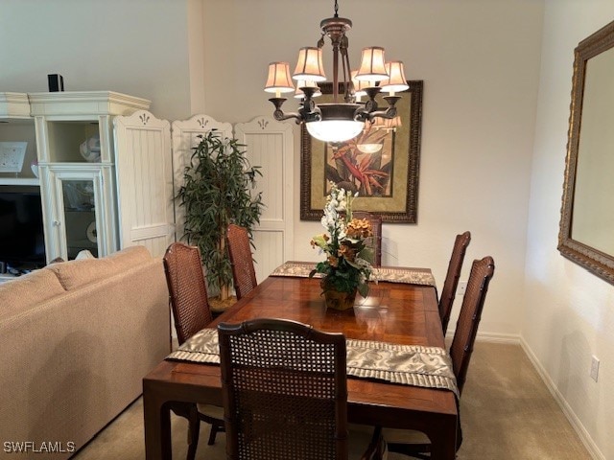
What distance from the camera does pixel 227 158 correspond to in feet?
12.1

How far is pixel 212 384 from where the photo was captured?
1501 millimetres

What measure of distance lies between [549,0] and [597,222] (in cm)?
194

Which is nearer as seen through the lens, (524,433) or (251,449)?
(251,449)

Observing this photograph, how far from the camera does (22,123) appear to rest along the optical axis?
164 inches

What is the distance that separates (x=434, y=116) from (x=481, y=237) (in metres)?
1.09

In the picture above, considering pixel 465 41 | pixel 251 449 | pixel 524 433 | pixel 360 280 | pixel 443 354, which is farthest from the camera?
pixel 465 41

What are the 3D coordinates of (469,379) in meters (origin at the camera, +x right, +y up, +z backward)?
(1.14, -1.05, -3.11)

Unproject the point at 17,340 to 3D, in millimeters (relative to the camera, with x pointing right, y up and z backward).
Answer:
(-1209, -463, -1859)

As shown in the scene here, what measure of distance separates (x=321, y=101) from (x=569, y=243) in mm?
2182

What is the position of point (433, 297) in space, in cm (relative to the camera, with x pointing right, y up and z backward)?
(68, -37, -241)

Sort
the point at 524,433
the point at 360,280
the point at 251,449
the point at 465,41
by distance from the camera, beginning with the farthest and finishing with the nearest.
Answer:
the point at 465,41 > the point at 524,433 > the point at 360,280 > the point at 251,449

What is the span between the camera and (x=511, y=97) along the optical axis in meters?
3.55

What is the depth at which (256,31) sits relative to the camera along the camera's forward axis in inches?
153

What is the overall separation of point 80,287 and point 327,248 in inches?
50.7

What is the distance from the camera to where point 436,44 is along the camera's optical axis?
3.60m

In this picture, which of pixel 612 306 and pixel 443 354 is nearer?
pixel 443 354

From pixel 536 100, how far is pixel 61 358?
3.68 m

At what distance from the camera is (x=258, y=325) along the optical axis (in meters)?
1.23

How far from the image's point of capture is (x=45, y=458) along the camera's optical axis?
2.04 meters

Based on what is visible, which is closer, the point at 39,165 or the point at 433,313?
the point at 433,313

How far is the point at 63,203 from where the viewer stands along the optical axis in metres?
3.68

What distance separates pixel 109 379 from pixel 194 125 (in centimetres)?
218
